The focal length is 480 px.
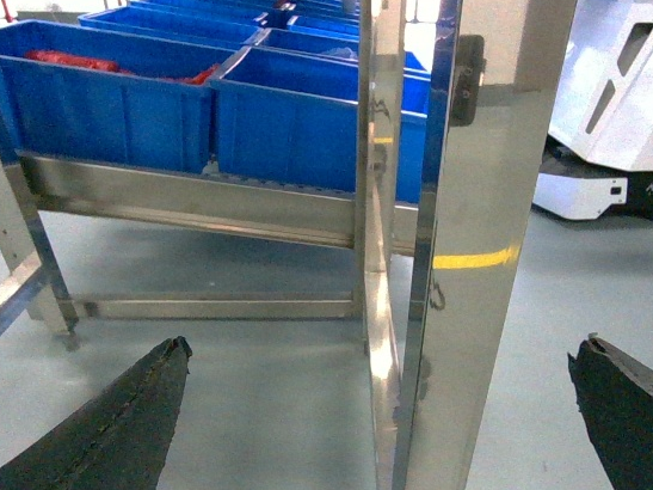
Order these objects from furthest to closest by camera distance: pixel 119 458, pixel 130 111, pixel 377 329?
pixel 130 111, pixel 377 329, pixel 119 458

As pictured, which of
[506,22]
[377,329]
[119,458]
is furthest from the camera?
[377,329]

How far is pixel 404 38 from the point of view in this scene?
0.662 m

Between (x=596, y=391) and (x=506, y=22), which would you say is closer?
(x=596, y=391)

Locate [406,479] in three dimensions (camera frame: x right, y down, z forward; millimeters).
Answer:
(48, 143, 290)

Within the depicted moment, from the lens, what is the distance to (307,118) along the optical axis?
845mm

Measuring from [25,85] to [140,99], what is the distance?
0.190m

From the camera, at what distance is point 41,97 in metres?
0.827

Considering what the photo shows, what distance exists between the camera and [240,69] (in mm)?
974

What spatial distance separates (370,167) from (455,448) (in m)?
0.520

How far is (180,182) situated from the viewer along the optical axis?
0.847 meters

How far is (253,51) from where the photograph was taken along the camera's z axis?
1.089 m

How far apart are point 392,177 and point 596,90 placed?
2.577ft

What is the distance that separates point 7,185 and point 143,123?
0.772ft

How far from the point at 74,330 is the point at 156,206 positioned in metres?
0.324

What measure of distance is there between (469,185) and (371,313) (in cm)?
55.7

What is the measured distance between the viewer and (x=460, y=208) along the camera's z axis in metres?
0.194

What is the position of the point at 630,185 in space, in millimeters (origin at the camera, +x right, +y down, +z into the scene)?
(819, -159, 1274)

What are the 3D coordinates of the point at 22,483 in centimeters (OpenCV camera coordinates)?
(-4.1, 3.2, 6.5)

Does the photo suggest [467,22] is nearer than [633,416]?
No

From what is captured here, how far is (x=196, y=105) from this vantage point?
82.8 centimetres

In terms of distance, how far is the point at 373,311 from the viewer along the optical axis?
73.5cm
